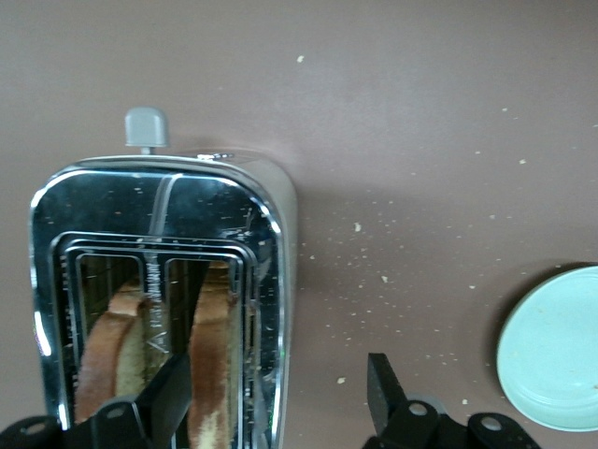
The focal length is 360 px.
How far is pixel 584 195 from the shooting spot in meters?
0.377

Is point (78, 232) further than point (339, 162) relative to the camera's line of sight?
No

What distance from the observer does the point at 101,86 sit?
358 millimetres

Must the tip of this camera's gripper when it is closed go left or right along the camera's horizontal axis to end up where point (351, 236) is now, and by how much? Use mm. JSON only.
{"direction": "right", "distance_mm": 64}

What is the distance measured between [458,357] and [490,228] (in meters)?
0.155

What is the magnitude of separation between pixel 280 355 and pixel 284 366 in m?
0.011

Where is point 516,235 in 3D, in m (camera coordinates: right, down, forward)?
(0.230, 0.007, 0.387)

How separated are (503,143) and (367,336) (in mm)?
251

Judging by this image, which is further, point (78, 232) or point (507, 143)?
point (507, 143)

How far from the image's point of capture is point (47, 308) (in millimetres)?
213

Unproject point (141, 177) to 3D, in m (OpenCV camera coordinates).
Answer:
(-0.086, -0.028, 0.194)

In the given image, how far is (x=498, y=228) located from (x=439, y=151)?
0.107 metres

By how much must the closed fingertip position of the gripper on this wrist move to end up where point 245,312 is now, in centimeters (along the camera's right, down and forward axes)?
(-2.3, -1.3, 4.7)

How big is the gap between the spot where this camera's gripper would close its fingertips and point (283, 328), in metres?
0.055

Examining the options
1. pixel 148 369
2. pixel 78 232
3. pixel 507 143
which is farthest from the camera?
pixel 507 143

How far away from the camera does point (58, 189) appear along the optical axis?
0.643 ft

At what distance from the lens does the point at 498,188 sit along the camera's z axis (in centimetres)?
37.6

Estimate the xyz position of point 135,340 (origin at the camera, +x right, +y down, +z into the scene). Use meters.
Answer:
(-0.094, 0.064, 0.205)

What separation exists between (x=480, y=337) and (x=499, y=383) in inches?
2.64

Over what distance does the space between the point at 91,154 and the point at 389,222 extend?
1.048 feet

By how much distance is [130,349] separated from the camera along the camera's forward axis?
0.197 metres

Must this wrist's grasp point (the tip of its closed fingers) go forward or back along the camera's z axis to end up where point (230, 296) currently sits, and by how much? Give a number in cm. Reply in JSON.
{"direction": "forward", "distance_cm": 4.6}

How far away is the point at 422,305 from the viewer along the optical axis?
0.405 meters

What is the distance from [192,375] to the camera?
177 mm

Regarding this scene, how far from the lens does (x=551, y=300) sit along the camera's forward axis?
1.297 feet

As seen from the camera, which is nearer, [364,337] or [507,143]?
[507,143]

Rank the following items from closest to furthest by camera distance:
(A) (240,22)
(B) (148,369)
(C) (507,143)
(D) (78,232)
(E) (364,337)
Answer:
(D) (78,232) < (B) (148,369) < (A) (240,22) < (C) (507,143) < (E) (364,337)
